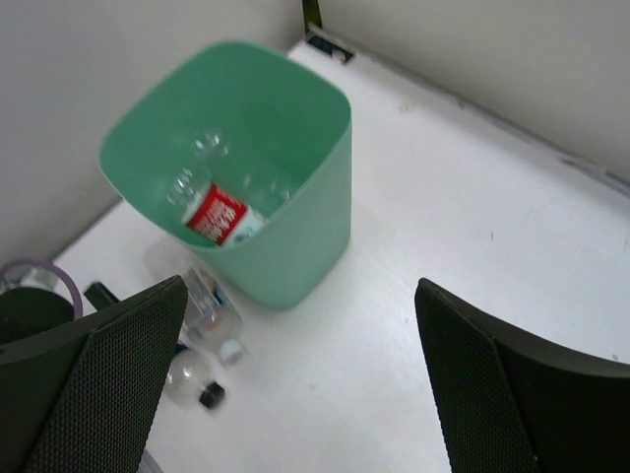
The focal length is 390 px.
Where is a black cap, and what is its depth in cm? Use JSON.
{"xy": [213, 394], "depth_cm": 48.0}
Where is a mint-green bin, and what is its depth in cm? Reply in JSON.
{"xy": [281, 113], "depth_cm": 45.5}
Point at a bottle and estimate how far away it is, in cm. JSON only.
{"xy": [223, 194], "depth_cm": 45.5}
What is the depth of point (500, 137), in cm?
61.3
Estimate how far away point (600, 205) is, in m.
0.544
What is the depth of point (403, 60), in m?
0.695
